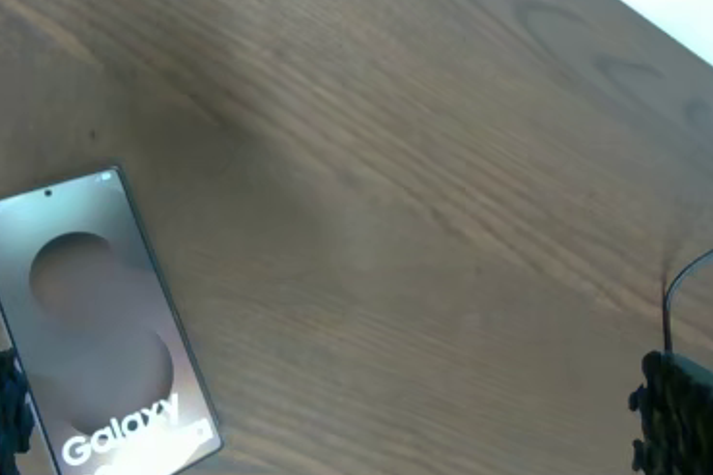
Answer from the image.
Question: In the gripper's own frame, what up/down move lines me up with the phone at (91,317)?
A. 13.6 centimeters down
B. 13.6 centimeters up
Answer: A. 13.6 centimeters down

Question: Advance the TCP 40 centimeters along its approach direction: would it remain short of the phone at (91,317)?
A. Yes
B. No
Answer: B. No

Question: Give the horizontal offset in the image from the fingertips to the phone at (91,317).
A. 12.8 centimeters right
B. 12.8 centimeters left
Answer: B. 12.8 centimeters left

